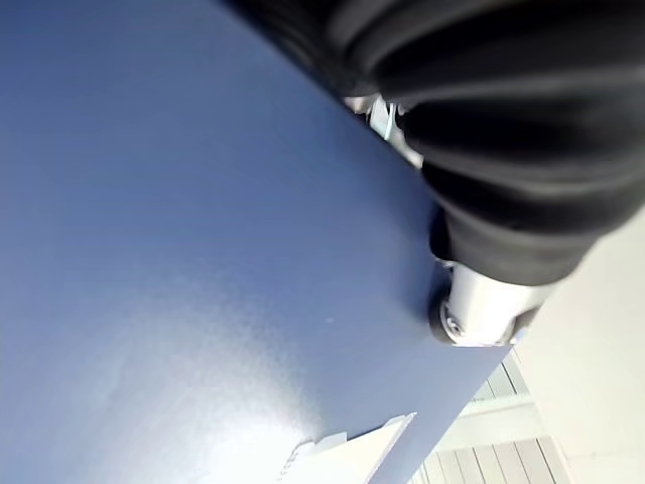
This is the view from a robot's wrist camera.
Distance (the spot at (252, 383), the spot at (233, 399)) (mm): 11
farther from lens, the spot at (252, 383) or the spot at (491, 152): spot at (252, 383)
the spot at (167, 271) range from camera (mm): 104
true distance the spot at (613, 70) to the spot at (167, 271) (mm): 115
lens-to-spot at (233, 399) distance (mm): 152
